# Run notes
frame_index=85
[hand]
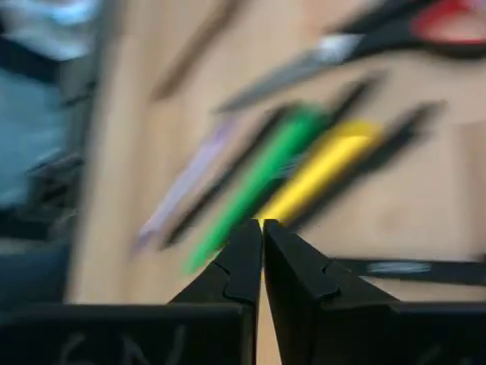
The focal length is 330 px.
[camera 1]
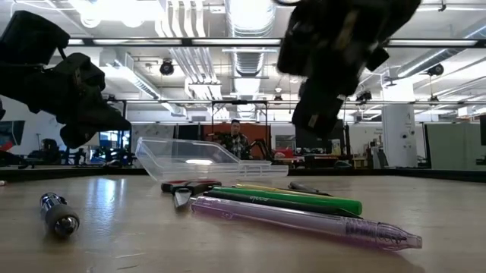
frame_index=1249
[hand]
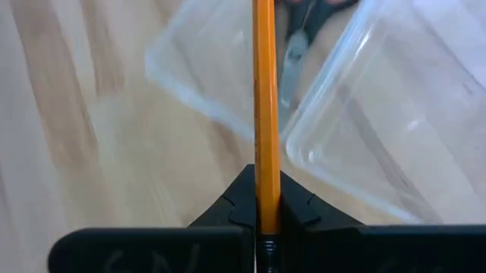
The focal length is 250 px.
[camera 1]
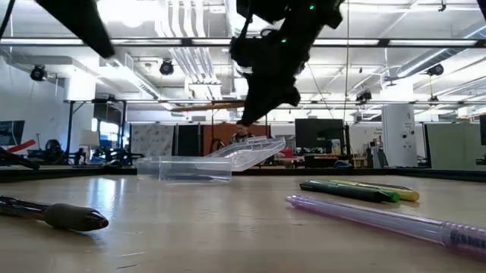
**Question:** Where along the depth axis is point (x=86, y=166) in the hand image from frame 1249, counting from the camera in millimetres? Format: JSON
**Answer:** {"value_mm": 215}

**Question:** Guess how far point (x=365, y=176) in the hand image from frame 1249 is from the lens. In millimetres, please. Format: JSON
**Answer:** {"value_mm": 202}

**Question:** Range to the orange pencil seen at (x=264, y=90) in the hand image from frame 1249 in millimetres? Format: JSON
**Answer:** {"value_mm": 79}

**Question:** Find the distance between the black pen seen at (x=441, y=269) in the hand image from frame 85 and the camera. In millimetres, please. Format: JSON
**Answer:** {"value_mm": 150}

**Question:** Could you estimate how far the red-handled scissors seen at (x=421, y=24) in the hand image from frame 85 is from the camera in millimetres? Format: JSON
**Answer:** {"value_mm": 181}

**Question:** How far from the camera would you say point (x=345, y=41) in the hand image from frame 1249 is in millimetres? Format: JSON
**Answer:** {"value_mm": 230}

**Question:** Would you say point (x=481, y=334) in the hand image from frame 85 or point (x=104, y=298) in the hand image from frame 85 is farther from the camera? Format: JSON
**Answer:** {"value": "point (x=104, y=298) in the hand image from frame 85"}

